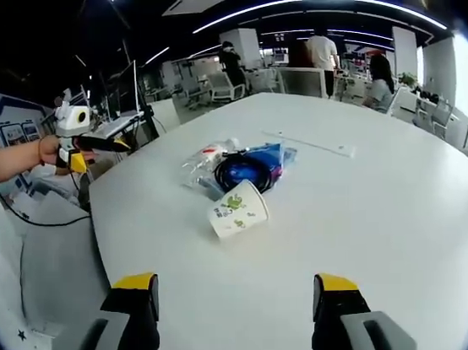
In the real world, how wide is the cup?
Roughly 8.3 cm.
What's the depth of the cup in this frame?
Roughly 25.2 cm.
